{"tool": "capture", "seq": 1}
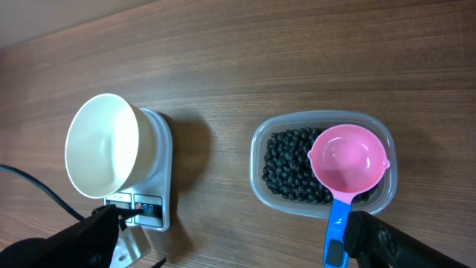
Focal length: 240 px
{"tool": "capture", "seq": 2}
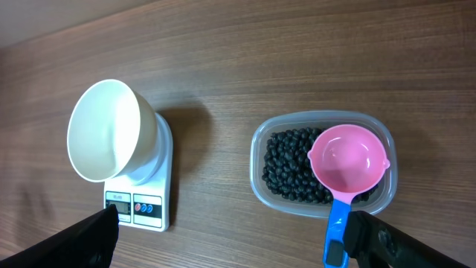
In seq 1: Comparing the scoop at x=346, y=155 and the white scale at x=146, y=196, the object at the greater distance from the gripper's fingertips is the white scale.
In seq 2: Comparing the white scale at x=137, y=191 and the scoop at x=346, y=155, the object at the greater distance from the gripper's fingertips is the white scale.
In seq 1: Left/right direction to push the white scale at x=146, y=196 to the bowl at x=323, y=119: right.
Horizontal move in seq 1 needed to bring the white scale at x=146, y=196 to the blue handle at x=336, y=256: right.
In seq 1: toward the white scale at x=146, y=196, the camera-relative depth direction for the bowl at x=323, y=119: farther
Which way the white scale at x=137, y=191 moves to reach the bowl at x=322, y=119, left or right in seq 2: right.
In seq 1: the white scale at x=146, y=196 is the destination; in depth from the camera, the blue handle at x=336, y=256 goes farther
